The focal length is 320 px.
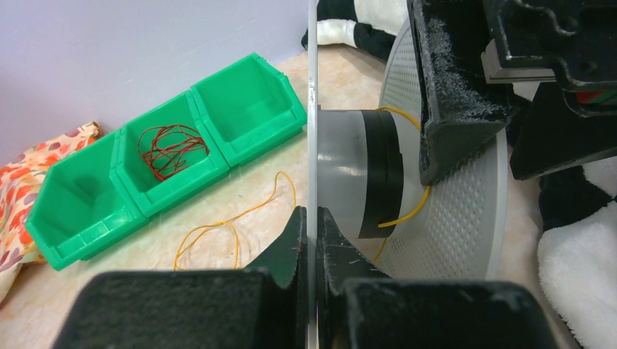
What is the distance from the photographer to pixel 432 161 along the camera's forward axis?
0.118 m

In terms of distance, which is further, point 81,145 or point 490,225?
point 81,145

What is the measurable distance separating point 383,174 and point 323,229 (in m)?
0.060

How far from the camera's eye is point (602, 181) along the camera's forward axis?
7.36 inches

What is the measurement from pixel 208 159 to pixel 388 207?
0.296 metres

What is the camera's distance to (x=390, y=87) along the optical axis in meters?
0.205

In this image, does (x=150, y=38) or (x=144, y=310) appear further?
(x=150, y=38)

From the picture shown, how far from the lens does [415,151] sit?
160mm

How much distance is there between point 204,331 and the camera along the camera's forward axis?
3.0 cm

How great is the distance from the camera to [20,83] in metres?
0.588

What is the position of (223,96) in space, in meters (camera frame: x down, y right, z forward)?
(-0.129, -0.150, 0.518)

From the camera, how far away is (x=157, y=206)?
389 millimetres

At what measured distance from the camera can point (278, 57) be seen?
67.7cm

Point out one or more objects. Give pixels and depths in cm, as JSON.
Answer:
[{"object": "spool", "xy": [346, 173], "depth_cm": 16.1}, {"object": "black-taped hub", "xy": [407, 212], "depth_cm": 16.1}]

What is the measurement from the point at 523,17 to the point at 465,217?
0.075m

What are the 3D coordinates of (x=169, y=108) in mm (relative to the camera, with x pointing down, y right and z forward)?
(-104, -226, 493)

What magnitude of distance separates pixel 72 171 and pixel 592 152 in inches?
23.64

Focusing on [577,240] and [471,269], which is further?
[577,240]
